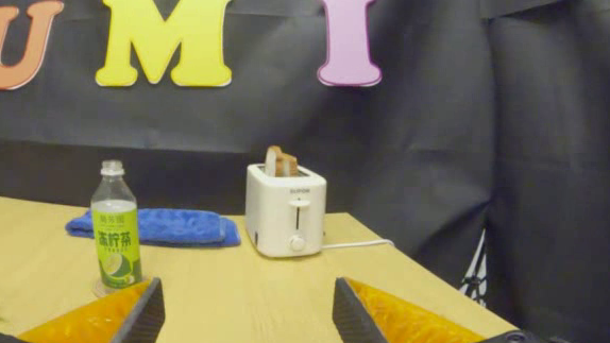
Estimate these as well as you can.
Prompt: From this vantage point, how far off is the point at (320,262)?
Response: 58cm

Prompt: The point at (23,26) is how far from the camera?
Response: 64cm

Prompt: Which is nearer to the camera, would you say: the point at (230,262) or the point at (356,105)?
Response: the point at (230,262)

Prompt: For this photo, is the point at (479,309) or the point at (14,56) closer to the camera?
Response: the point at (479,309)

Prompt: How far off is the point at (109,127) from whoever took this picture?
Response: 72cm

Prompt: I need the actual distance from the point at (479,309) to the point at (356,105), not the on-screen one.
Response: 58cm

